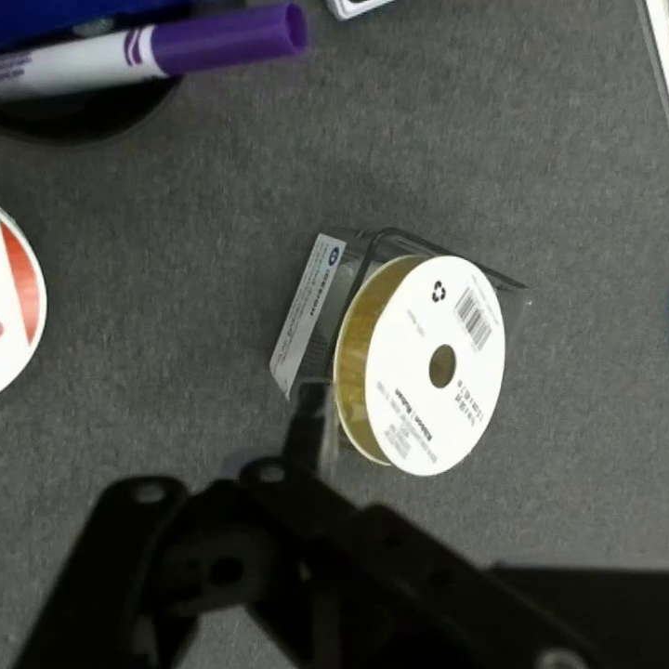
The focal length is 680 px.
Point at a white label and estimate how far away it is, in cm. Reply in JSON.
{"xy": [328, 247], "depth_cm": 33.3}
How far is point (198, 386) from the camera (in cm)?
35.1
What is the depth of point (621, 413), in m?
0.532
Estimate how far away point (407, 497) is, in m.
0.445
